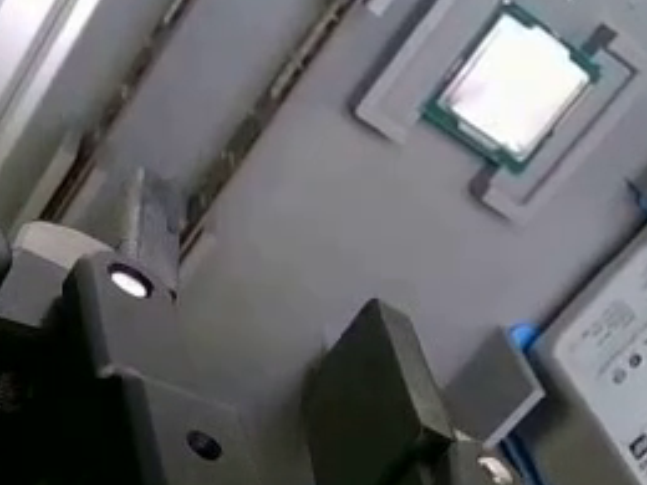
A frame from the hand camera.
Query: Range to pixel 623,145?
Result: about 12.0 inches
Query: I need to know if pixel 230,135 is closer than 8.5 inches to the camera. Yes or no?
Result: no
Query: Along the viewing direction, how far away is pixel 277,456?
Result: about 13.3 inches
